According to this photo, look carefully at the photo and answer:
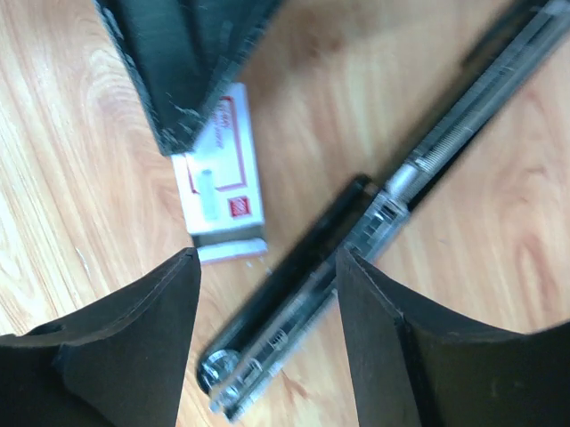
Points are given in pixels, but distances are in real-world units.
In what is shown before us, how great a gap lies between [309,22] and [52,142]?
0.142 metres

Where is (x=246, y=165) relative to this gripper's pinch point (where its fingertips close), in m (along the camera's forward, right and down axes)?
(0.048, -0.008, -0.042)

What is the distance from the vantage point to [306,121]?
0.199 metres

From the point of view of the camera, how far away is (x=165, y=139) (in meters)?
0.142

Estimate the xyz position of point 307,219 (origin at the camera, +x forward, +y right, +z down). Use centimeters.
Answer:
(21.0, 1.2, 0.3)

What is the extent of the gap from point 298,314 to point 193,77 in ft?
0.394

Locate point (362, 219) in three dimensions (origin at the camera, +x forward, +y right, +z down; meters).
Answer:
(0.183, 0.036, 0.003)

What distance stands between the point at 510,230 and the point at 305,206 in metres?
0.121

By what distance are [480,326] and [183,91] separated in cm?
11.3

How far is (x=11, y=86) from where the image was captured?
0.179 meters

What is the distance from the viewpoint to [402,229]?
0.218 meters

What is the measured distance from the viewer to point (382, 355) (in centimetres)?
8.7

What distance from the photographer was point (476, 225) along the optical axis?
0.222 meters

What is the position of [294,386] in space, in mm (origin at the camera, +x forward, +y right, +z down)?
(232, 5, 105)

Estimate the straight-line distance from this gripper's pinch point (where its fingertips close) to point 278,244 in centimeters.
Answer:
6.3

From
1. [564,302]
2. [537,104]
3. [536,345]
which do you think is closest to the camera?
[536,345]

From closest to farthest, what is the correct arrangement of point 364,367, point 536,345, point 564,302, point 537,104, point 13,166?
point 536,345 → point 364,367 → point 13,166 → point 537,104 → point 564,302

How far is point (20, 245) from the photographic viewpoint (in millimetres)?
196

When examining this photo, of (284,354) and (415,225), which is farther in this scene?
(415,225)

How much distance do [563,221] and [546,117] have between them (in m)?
0.062

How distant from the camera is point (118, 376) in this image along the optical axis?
0.070m

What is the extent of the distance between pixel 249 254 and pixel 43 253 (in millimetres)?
111

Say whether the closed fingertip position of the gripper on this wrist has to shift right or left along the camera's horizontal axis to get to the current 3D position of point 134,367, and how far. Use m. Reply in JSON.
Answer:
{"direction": "left", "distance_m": 0.019}

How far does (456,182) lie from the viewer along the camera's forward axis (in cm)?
21.5

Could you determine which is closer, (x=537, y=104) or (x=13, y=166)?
(x=13, y=166)

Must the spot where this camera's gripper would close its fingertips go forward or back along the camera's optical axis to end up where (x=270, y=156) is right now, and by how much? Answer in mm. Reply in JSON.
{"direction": "forward", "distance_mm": 52}
